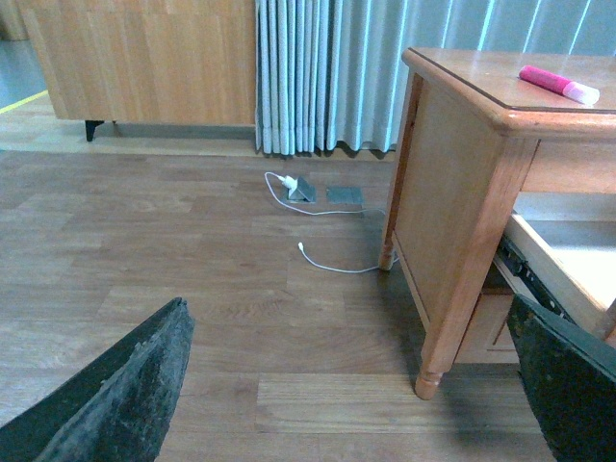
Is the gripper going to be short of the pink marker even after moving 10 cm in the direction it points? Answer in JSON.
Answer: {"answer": true}
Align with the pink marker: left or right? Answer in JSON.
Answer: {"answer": "right"}
